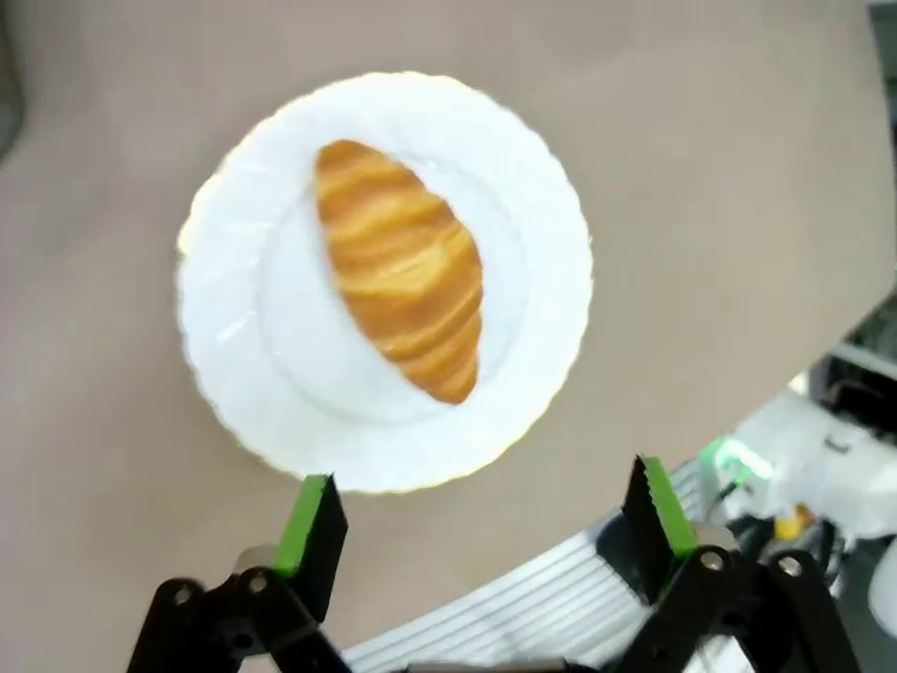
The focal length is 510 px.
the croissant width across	67 mm
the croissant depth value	221 mm
